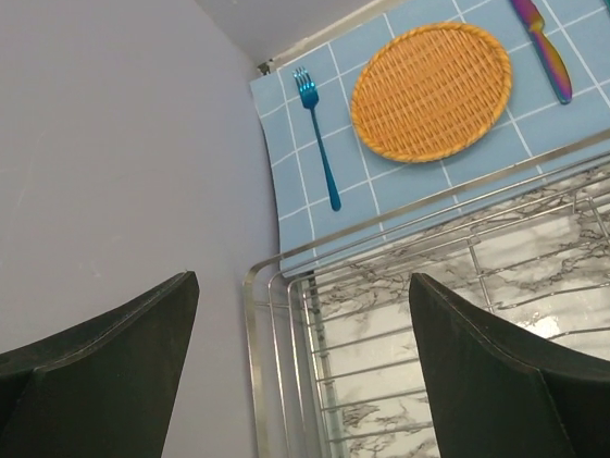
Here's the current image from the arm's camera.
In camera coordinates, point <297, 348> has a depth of 45.7cm.
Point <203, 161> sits 44.6cm from the camera.
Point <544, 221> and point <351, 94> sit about 27.9cm from each other.
